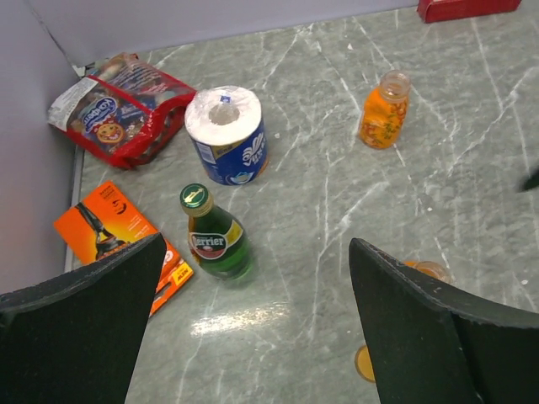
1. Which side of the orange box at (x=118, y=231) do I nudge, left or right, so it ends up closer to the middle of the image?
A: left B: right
A
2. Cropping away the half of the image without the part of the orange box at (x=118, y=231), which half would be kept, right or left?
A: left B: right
A
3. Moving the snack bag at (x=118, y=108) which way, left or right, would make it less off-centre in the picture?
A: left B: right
B
